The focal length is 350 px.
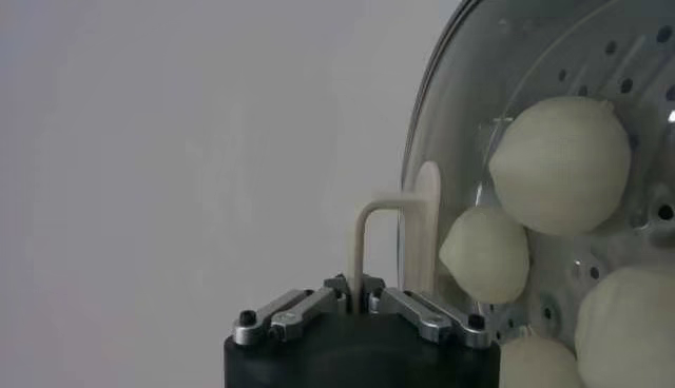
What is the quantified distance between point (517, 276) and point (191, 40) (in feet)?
1.453

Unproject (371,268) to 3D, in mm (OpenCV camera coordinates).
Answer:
(45, 100, 480)

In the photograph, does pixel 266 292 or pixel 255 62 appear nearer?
pixel 255 62

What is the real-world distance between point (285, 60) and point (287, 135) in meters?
0.094

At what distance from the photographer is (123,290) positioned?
18.24 inches

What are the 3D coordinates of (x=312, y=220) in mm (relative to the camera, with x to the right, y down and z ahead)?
(-35, 34, 467)

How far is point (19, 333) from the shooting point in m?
0.457

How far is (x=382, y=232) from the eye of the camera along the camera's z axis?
0.474 m

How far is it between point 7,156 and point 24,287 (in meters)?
0.170

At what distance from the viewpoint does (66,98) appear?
0.427m

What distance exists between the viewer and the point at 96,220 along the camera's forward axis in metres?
0.450

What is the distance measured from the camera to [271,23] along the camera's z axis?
0.435 meters

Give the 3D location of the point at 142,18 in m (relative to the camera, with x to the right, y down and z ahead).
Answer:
(-0.245, -0.221, 0.429)

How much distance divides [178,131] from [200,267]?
0.596 ft

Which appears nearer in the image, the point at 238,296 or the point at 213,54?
the point at 213,54

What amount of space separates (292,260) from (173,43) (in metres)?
0.316

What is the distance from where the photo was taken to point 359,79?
445 mm

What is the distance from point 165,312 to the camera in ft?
1.537

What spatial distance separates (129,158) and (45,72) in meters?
0.138

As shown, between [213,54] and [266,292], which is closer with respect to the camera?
[213,54]

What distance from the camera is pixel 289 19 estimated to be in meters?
0.435
